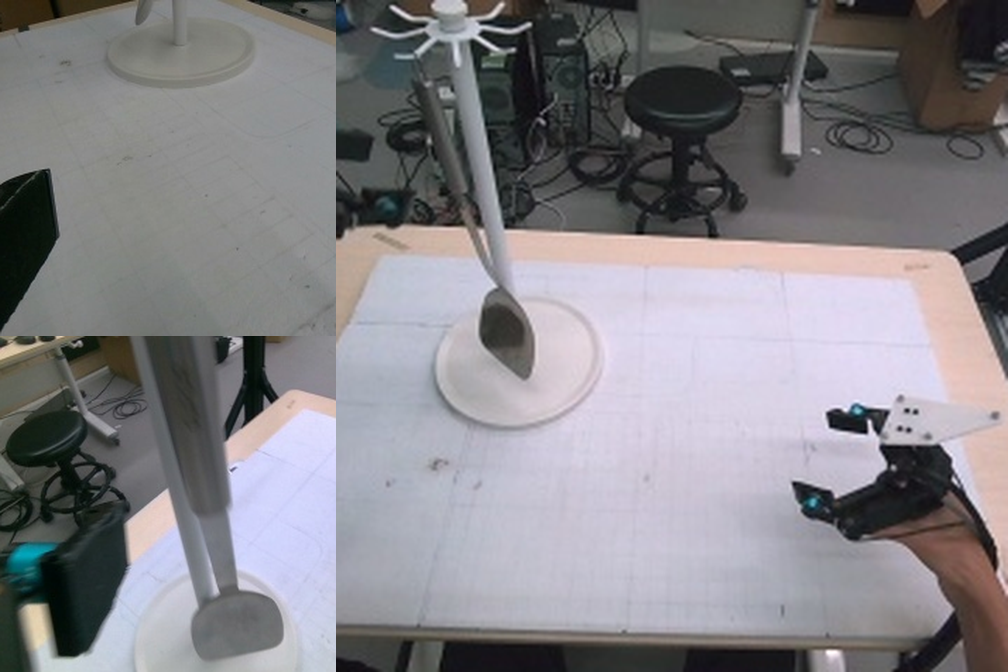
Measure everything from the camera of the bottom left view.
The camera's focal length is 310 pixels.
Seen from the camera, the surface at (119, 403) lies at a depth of 2.15 meters.
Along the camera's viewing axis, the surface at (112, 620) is 0.45 meters out.
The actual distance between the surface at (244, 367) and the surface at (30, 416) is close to 1.40 meters.
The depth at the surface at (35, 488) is 1.71 meters.
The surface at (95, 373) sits 2.54 meters from the camera.
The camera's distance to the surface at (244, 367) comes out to 1.45 meters.
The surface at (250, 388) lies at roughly 1.50 meters from the camera.
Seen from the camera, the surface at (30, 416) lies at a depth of 2.08 meters.
